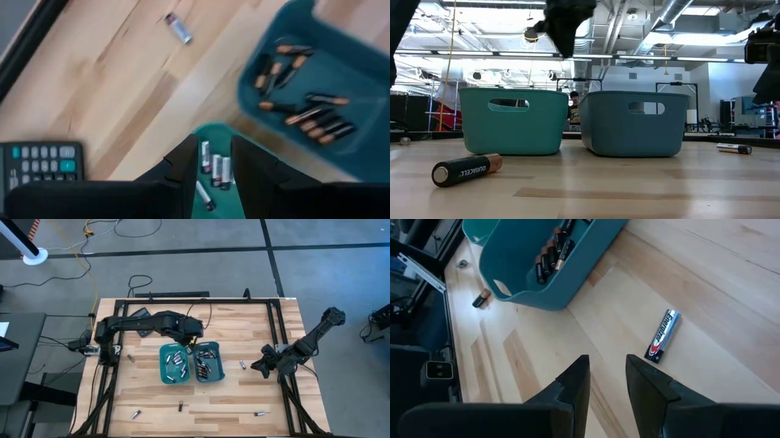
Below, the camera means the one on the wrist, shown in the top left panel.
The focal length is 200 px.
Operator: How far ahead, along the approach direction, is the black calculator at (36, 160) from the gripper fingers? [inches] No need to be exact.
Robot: 6 inches
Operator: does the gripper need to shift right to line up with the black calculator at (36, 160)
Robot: nope
